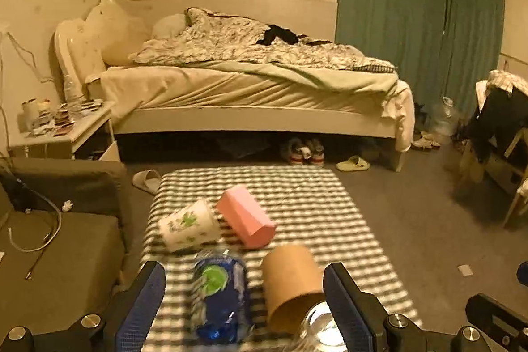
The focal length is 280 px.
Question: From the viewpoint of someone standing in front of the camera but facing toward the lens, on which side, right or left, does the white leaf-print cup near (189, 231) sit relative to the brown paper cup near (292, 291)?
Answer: Right

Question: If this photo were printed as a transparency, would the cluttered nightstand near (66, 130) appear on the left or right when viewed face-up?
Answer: Left

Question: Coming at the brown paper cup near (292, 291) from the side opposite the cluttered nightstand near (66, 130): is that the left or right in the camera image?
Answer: Right

